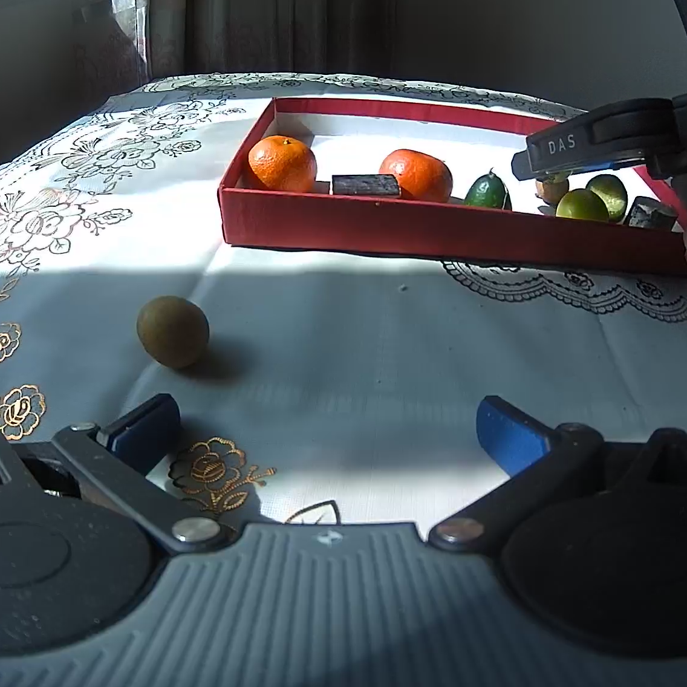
width of the small brown-green round fruit at <171, 326>? (in millimeters)
Answer:
29 mm
